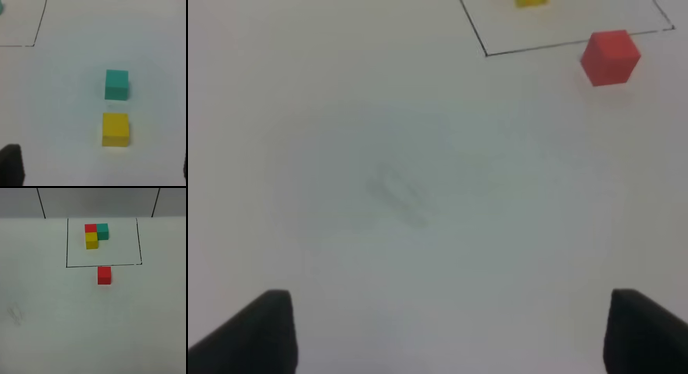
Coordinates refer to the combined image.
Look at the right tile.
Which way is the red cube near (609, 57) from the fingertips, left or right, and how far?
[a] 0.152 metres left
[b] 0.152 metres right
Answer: b
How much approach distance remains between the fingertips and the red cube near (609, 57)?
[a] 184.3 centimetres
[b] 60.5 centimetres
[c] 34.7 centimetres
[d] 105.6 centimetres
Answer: c
